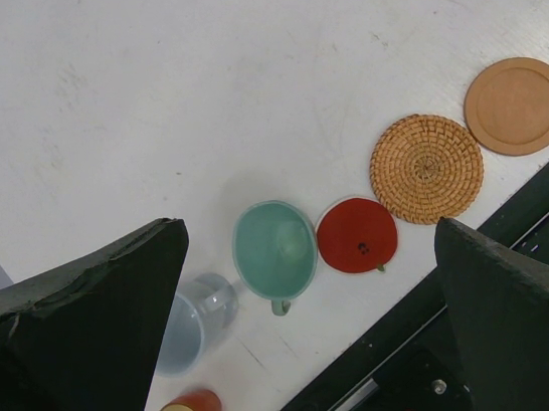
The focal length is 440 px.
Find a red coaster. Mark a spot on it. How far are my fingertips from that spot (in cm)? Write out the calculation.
Where the fingertips would meet: pixel (306, 228), depth ≈ 14.9 cm
Red coaster: pixel (356, 235), depth ≈ 45.0 cm
Ahead = object depth - fingertip depth = 45.0 - 14.9 = 30.1 cm
Right of the fingertips ≈ 4.8 cm
Down from the fingertips ≈ 4.5 cm
Distance = sqrt(ahead^2 + right^2 + down^2) = sqrt(30.1^2 + 4.8^2 + 4.5^2) = 30.8 cm
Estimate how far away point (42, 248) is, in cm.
57.8
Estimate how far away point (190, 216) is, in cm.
50.8
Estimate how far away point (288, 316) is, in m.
0.48
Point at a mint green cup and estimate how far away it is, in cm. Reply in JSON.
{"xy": [275, 250], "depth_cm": 46.7}
